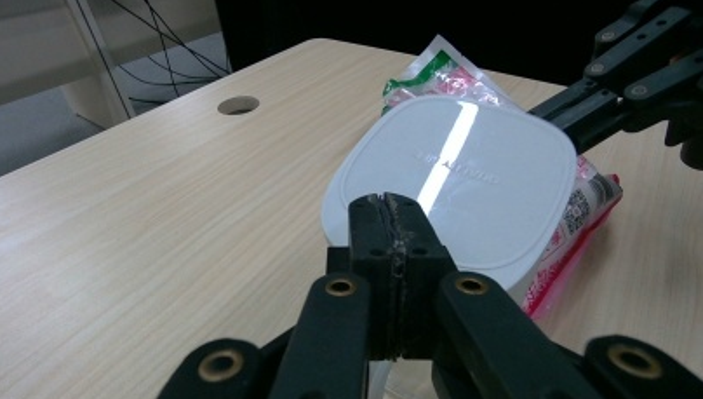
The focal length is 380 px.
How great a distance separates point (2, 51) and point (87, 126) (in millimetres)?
631

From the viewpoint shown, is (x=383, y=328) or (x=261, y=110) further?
(x=261, y=110)

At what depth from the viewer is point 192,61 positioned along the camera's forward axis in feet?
5.67

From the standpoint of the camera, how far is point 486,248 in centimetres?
10.5

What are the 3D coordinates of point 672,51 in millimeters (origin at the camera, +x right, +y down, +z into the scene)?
(145, -67, 169)

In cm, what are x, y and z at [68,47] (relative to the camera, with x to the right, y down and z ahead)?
(-98.1, -52.5, 129.9)

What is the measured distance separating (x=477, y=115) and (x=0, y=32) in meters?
1.59

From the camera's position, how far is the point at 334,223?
12.6 centimetres

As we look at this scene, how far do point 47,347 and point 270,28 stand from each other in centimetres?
132.7

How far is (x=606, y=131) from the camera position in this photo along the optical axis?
160mm

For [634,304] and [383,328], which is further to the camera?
[634,304]

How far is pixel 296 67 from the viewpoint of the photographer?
53.7 centimetres

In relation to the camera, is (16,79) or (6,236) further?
(16,79)

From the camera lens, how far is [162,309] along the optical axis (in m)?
0.23

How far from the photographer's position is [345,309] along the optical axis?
0.07 m

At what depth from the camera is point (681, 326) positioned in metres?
0.22

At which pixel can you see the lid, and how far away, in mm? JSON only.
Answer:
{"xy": [468, 187], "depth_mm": 124}

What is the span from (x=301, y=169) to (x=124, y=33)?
1467mm
